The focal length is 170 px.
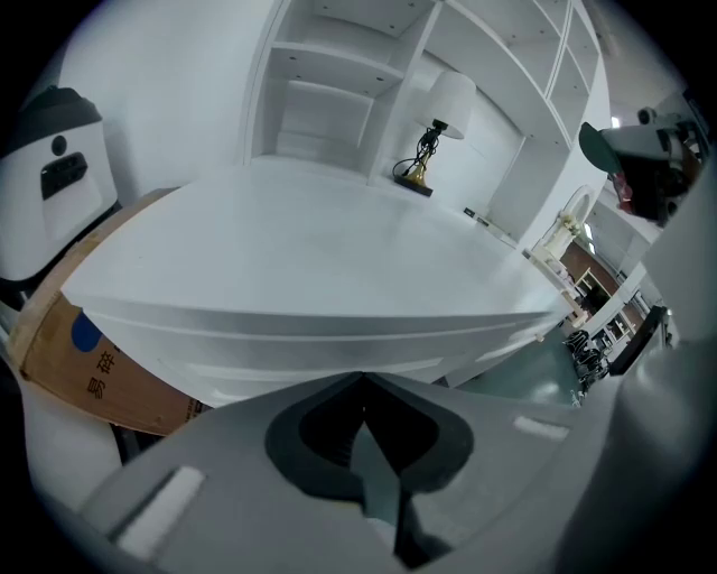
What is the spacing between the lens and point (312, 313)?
6.9 cm

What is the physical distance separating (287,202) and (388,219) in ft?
0.383

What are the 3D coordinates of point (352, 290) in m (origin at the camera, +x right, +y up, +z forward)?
(-0.004, -0.001, 0.087)

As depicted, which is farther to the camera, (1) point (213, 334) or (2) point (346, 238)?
(2) point (346, 238)

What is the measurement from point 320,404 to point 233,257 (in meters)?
0.086

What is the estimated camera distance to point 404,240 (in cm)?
16.1

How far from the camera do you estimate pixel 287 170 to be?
0.907ft

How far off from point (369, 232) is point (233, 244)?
0.352 feet

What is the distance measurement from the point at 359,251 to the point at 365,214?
88 millimetres

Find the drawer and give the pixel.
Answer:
[315, 342]

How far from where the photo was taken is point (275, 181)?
0.198 meters

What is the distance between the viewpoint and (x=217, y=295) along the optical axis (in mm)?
61

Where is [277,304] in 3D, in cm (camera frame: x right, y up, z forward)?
(-3.5, -0.6, 6.7)

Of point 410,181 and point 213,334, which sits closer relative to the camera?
point 213,334

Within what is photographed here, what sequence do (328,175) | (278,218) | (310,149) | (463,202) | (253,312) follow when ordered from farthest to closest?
1. (463,202)
2. (310,149)
3. (328,175)
4. (278,218)
5. (253,312)

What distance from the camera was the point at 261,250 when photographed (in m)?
0.089

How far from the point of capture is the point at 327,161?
16.46 inches

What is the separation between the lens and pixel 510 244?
1.794 feet
